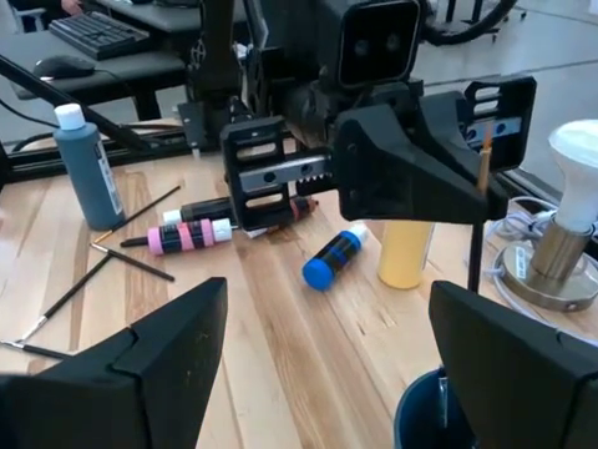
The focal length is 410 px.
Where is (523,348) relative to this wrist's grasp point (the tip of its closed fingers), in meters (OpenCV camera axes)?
(0.031, 0.003, -0.039)

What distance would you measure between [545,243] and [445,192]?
0.330 metres

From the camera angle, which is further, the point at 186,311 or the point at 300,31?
the point at 300,31

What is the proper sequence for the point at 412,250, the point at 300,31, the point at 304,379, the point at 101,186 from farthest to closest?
1. the point at 101,186
2. the point at 412,250
3. the point at 304,379
4. the point at 300,31

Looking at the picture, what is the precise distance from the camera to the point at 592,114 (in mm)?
3029

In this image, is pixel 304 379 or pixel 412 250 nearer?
pixel 304 379

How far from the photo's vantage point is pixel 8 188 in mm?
622

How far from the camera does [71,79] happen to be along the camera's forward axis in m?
0.833

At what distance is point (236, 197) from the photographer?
20.5 cm

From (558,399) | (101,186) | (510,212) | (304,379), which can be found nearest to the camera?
(558,399)

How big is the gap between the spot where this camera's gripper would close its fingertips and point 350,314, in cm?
32.6

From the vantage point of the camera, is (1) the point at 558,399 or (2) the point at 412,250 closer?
(1) the point at 558,399

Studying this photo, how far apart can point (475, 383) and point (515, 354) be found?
16mm

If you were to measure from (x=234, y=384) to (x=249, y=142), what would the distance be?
0.243 m

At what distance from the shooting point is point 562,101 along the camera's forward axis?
3211 mm

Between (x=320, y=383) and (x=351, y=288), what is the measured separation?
0.123 m

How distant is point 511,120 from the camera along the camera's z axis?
0.240m

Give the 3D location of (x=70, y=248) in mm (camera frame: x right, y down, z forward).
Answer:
(-291, 31, 508)

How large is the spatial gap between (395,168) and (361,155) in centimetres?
2.1

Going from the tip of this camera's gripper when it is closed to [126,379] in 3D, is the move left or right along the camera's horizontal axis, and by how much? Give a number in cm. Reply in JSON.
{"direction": "left", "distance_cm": 3.3}

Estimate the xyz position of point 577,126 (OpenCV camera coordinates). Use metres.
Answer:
(0.259, -0.091, 0.380)

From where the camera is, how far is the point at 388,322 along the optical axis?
16.38 inches

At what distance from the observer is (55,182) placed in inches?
25.14

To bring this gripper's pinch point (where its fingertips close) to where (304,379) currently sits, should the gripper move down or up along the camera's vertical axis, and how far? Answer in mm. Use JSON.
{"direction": "down", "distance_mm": 121}

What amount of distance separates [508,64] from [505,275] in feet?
13.424

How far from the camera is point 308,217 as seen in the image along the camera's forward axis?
1.841 ft

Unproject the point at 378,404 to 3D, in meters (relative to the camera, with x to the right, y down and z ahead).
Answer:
(0.067, 0.153, 0.344)
